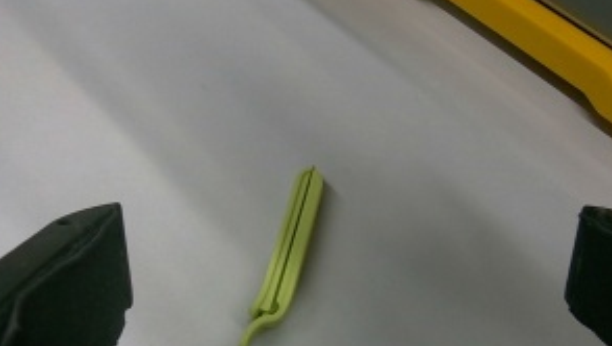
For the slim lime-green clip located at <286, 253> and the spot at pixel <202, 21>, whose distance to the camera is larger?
the spot at pixel <202, 21>
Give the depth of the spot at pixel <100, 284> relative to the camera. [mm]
about 76 millimetres
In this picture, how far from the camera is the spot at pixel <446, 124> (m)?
about 0.188 metres
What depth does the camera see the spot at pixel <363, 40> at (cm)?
about 20.7 centimetres
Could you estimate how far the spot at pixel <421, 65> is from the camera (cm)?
about 20.2 centimetres
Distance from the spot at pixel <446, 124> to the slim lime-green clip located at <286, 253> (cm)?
about 8.9 centimetres
